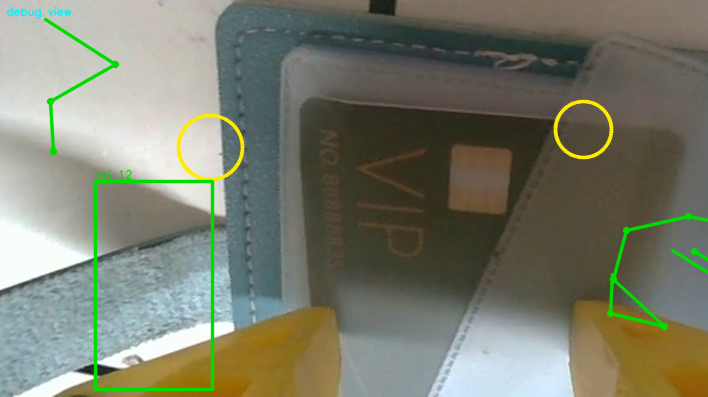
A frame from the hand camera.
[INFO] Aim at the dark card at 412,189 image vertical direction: up
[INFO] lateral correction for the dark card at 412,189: 6 millimeters to the left
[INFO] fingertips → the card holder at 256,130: 45 millimeters
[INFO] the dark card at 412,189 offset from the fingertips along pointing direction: 8 millimeters
